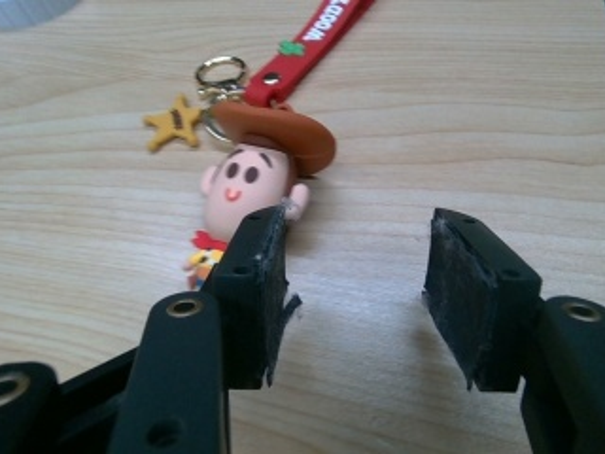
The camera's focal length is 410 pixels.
The yellow star charm at (174, 120) is farther from the camera than the cowboy figure keychain at (250, 186) by 54 mm.
From the look of it, the spot at pixel (299, 301) is 121 mm from the camera.
The spot at pixel (140, 320) is at a depth of 127 mm.
Given the spot at pixel (307, 23) and the spot at pixel (422, 203), the farther one from the lens is the spot at pixel (307, 23).
Looking through the camera, the spot at pixel (324, 309) is about 121 mm away.
